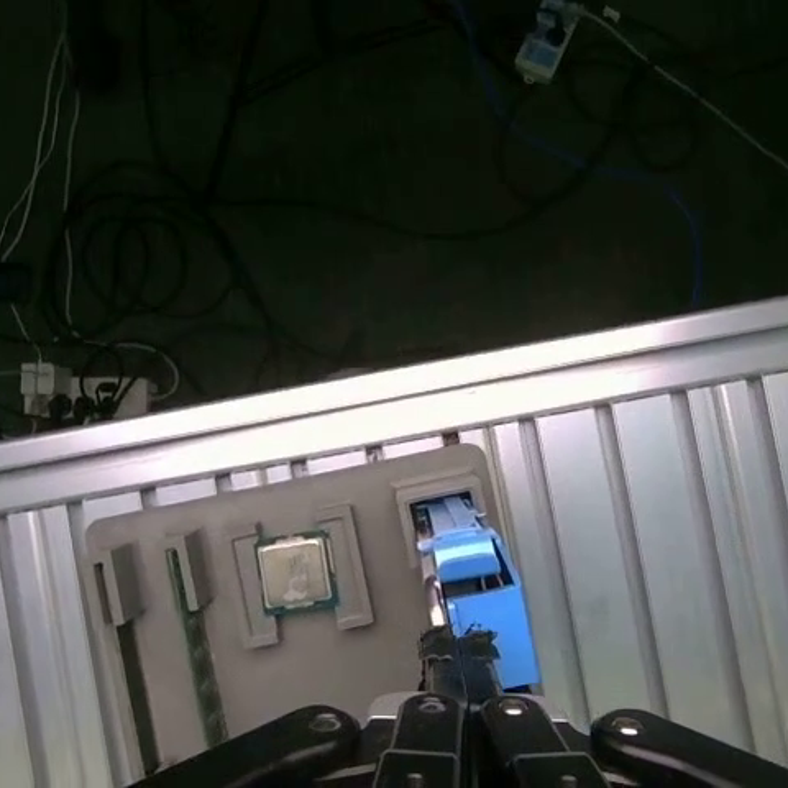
Q1. How far should the jaws open to grab the processor chip?
A1. Around 3.3 centimetres, I'd say.

Q2. how far away is the processor chip from the camera in this shot
A2. It's about 31.1 centimetres away.

